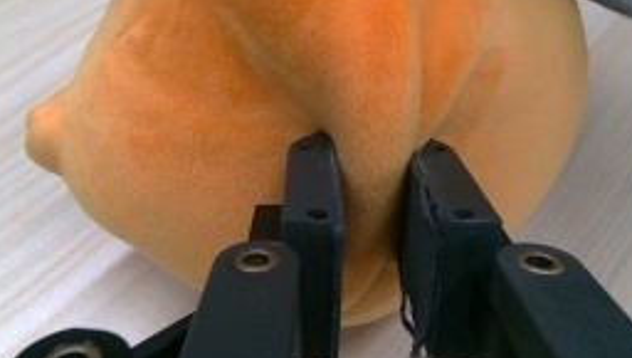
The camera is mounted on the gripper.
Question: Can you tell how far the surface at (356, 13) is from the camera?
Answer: Roughly 8.8cm

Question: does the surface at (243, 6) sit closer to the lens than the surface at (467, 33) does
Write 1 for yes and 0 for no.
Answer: 1

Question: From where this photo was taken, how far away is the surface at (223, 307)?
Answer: Roughly 6.4cm

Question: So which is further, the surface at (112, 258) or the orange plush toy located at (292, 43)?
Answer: The surface at (112, 258)

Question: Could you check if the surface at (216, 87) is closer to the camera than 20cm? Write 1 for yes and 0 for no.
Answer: 1

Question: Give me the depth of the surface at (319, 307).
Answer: Roughly 8.0cm

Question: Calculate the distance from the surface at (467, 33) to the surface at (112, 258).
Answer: Roughly 12.7cm

